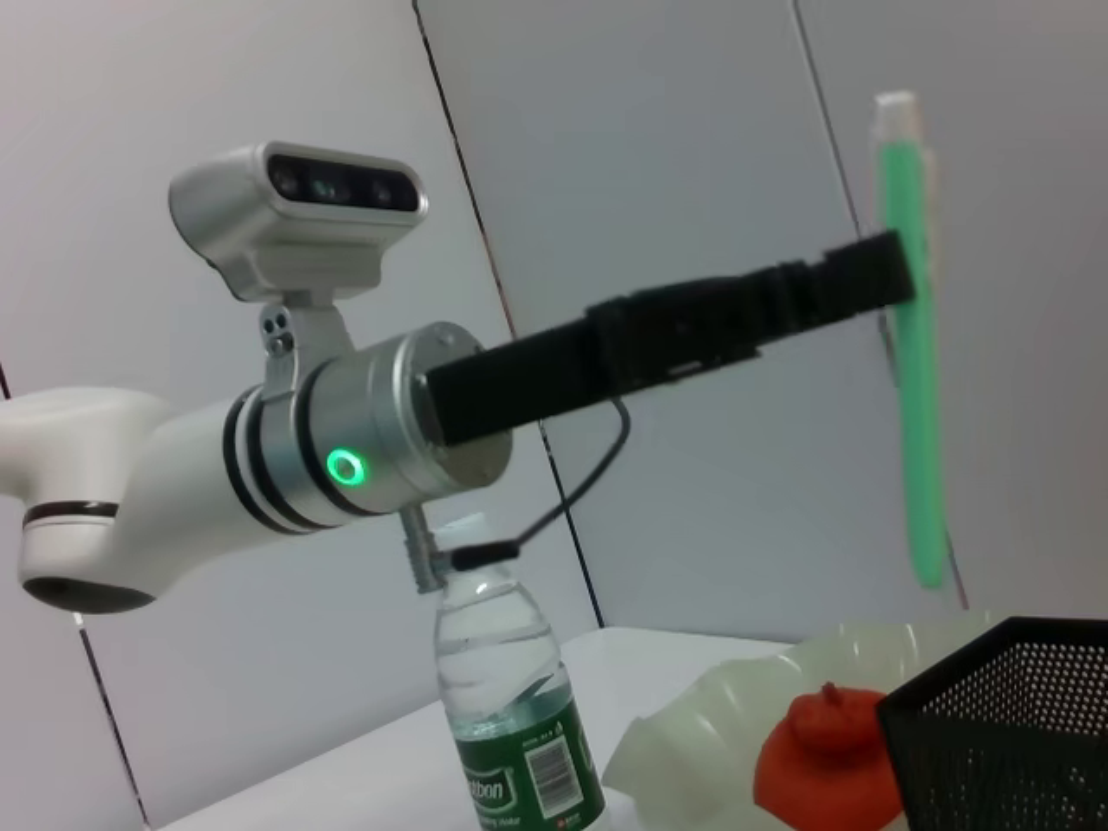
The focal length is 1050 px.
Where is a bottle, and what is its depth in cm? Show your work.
Position in the image: (506, 688)
Endpoints: (451, 725), (571, 690)
Size in the image = √((571 − 451)² + (725 − 690)²) = 125 px
Physical size ≈ 5.8 cm
Distance = focal length × physical size / size in the image = 1050 × 5.8 / 125 = 48.7 cm
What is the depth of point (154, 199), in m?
0.833
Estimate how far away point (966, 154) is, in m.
0.541
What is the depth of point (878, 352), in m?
0.622
